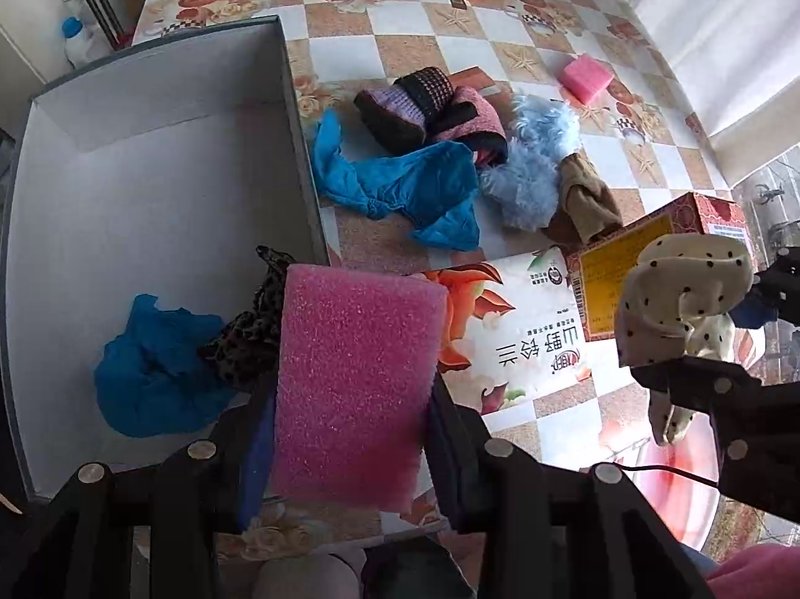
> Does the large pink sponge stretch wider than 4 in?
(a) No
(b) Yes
(a) No
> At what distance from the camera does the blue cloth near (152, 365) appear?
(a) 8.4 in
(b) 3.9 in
(a) 8.4 in
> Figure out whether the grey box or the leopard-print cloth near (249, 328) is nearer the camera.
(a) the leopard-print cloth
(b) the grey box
(a) the leopard-print cloth
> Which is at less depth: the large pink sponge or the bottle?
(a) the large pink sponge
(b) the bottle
(a) the large pink sponge
